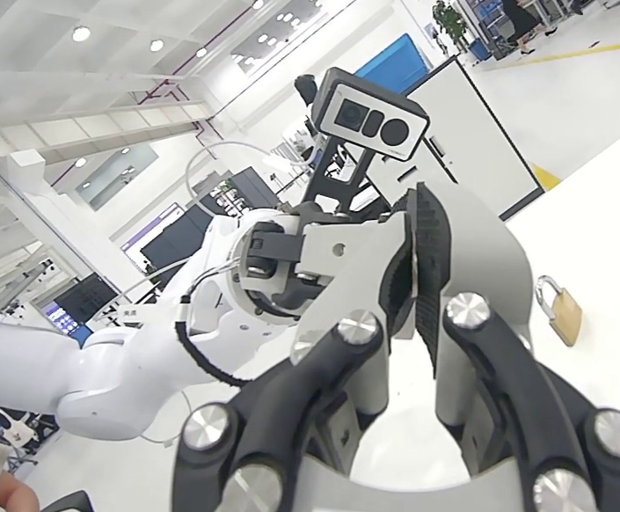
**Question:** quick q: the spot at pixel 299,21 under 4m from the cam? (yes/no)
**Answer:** no

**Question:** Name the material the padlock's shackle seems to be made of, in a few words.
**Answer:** Shiny silvery metal

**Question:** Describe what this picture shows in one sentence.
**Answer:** A gripper with black and grey fingers is in the foreground over a white table with a padlock on it, with a white robot arm and a bright, open workspace with screens and a cabinet behind.

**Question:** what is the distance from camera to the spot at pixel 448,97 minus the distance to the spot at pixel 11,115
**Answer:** roughly -3.37m

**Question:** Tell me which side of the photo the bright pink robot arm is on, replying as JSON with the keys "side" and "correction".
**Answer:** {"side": "left", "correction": "The robot arm is white, not bright pink."}

